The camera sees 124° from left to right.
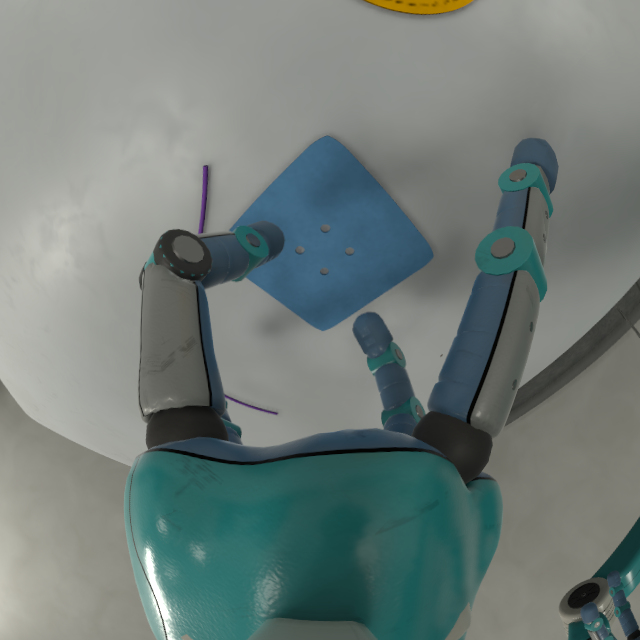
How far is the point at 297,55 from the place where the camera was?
0.086 meters

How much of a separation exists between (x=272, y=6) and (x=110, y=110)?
0.299 feet

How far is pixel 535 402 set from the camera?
1.649 m

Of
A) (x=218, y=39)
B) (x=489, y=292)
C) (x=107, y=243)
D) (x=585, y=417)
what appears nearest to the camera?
(x=489, y=292)

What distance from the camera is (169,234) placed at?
0.062 metres

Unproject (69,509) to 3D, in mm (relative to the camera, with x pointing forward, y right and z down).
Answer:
(1251, -1800, 1362)

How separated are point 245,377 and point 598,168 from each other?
0.295m

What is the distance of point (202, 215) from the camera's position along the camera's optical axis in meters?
0.137

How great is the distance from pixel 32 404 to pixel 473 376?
690 millimetres

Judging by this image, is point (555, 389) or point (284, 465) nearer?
point (284, 465)

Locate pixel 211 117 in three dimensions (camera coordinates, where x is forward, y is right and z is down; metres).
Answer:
(0.105, -0.049, -0.091)

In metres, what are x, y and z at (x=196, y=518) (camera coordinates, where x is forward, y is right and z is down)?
(0.030, -0.016, 0.026)

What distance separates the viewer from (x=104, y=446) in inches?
17.51

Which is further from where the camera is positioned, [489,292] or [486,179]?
[486,179]

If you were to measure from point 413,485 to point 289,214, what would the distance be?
0.435ft

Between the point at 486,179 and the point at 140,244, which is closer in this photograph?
the point at 486,179

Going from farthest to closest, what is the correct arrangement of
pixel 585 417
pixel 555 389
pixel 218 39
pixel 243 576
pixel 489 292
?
pixel 555 389, pixel 585 417, pixel 218 39, pixel 489 292, pixel 243 576

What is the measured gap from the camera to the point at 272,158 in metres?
0.120

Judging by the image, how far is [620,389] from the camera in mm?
1070

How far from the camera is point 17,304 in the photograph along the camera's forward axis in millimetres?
184

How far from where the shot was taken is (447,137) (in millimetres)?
108

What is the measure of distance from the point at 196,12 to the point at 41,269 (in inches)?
8.37

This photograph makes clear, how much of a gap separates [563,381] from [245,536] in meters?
2.243
